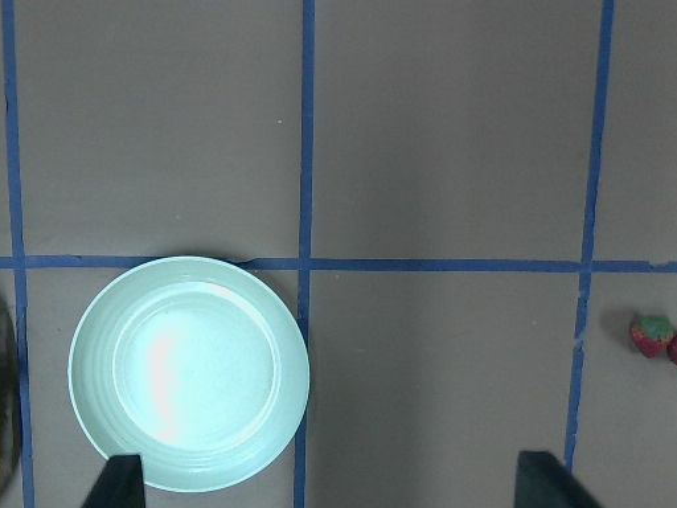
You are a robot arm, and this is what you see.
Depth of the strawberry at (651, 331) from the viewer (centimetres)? 50.5
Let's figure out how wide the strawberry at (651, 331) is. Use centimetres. 3.2
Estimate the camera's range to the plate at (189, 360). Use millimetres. 522
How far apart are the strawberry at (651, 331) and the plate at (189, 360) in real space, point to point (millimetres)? 382
